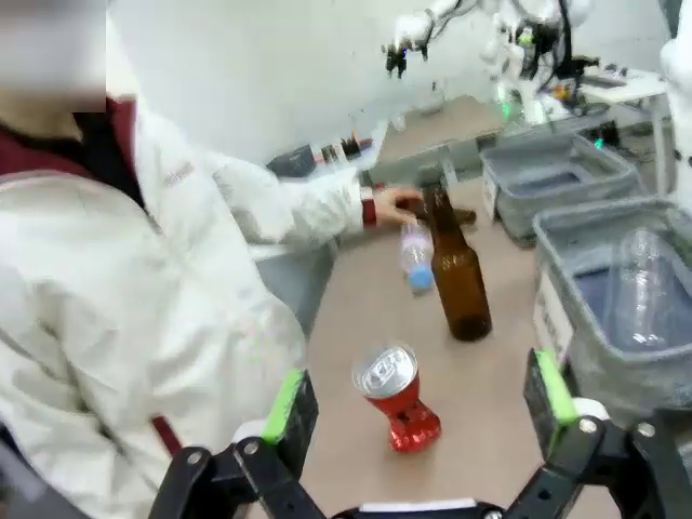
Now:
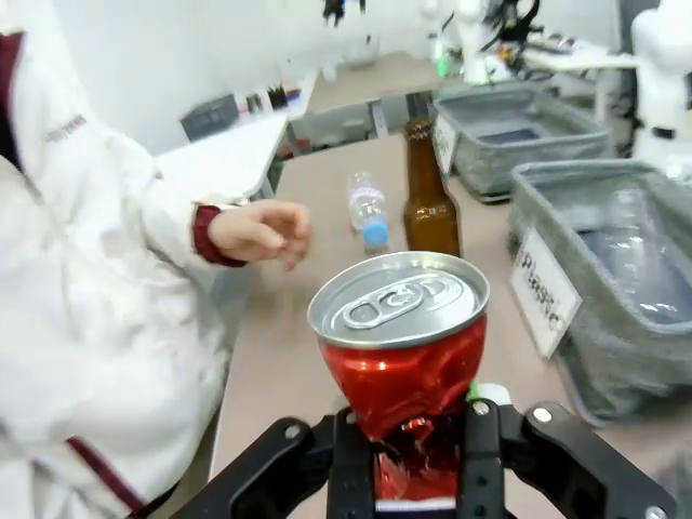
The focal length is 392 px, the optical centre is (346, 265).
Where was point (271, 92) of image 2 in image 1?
[344, 143]
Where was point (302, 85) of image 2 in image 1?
[374, 135]
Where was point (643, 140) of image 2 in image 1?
[681, 171]
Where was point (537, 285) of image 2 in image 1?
[549, 321]
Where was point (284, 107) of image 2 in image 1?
[358, 157]
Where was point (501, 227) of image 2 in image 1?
[533, 270]
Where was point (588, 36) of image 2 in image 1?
[643, 62]
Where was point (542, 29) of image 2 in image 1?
[598, 61]
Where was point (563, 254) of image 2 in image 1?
[563, 295]
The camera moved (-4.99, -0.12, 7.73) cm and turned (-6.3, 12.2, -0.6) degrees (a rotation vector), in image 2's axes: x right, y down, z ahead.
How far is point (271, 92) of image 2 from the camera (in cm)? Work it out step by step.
Same point in image 1: (344, 143)
Lens distortion: too large to triangulate
Estimated depth ≈ 167.4 cm
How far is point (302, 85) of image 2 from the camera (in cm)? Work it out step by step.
Same point in image 1: (374, 135)
Lens distortion: too large to triangulate
Estimated depth ≈ 202.5 cm
